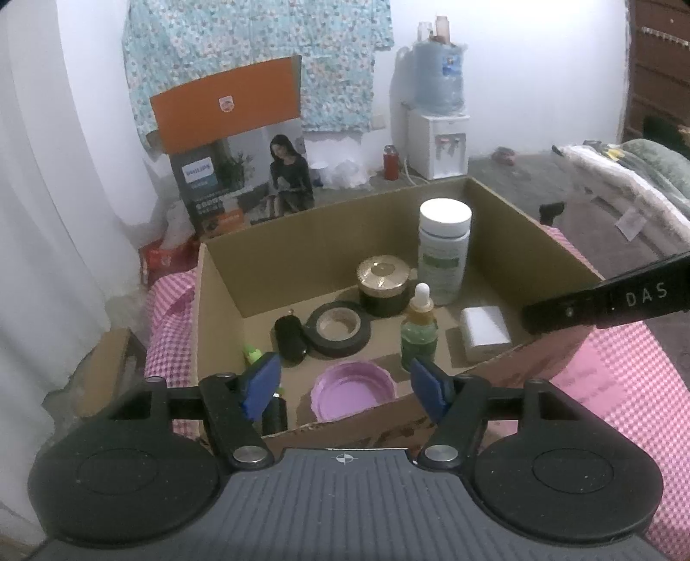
Along the camera's left-right direction, which way would the white charger have to move to get farther from the black tape roll: right or left?

Right

After mirroring the image horizontally, which of the two has the larger x coordinate, the white charger or the purple lid?

The purple lid

If I crop a thin strip at a time from the right side, which of the tall white bottle @ (444,250) or the black fob stays in the picture longer?

The black fob

